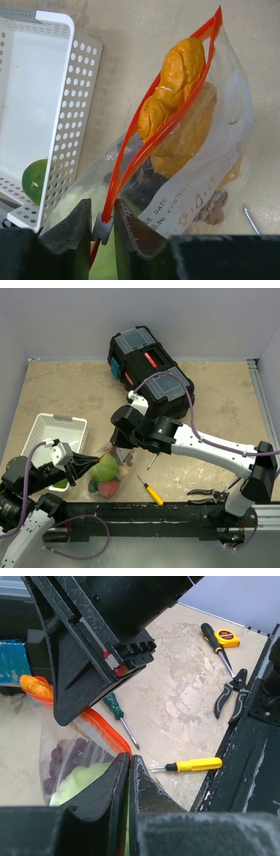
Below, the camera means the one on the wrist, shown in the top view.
In this wrist-cam shot, is the green round fruit at column 35, row 180 on the left or the right side of the fingers?
[A] right [B] left
B

How far the fingers are from the white basket at column 76, row 87?
[A] 225 mm [B] 106 mm [C] 1010 mm [D] 477 mm
A

left/right distance from the fingertips to the zip-top bag at column 210, row 157
[A] right: 76 mm [B] left: 76 mm
A

